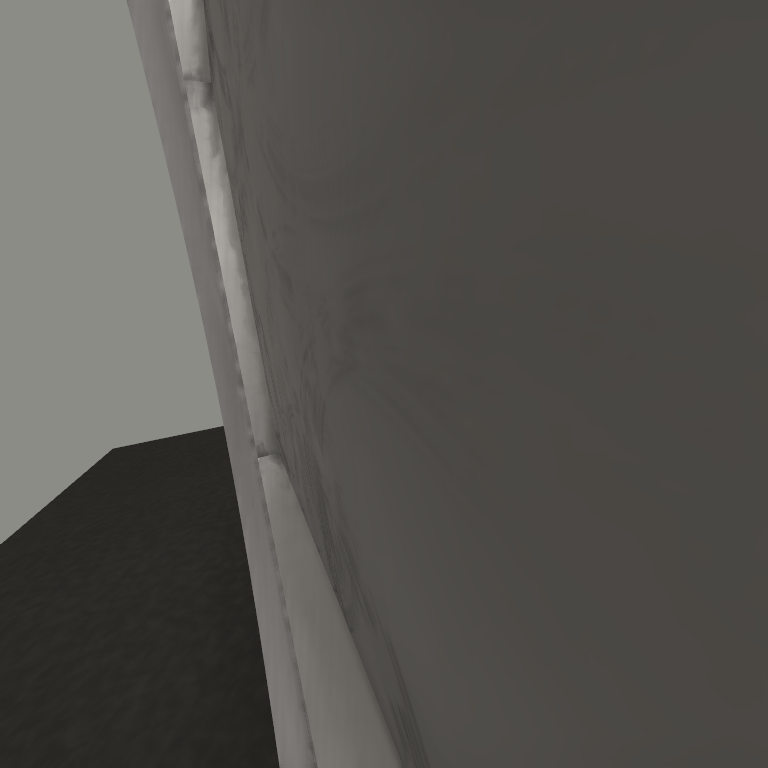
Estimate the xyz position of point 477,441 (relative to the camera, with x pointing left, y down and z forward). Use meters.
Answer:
(-0.073, 0.045, 0.268)

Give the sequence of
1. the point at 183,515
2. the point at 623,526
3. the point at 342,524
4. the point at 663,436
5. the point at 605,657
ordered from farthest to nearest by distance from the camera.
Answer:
the point at 183,515 > the point at 342,524 > the point at 605,657 > the point at 623,526 > the point at 663,436

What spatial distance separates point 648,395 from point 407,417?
249mm

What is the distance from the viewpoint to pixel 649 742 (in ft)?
0.58

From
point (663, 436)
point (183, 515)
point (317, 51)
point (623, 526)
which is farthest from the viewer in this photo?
point (183, 515)

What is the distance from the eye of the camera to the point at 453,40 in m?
0.22

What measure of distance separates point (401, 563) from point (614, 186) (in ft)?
1.59

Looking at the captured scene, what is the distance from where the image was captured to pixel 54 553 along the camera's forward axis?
5.541 ft

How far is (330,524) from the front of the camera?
1003 mm

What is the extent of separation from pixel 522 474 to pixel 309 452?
38.70 inches

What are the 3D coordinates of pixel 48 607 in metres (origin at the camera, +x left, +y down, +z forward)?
(1.283, 0.855, 1.315)

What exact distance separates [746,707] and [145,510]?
2529 millimetres

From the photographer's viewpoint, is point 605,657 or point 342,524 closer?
point 605,657

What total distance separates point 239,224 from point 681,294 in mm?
2534

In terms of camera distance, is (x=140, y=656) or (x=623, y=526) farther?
(x=140, y=656)

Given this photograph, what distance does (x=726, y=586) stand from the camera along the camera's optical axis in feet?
0.44

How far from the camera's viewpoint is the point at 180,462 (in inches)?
111.24

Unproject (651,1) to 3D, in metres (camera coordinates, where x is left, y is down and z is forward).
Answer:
(-0.096, -0.138, 0.124)

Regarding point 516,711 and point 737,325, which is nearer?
point 737,325

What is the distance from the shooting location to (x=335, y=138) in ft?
1.40

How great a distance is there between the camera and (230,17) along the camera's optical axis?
1024 millimetres

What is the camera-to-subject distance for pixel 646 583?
164 mm

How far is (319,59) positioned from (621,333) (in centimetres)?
50.7
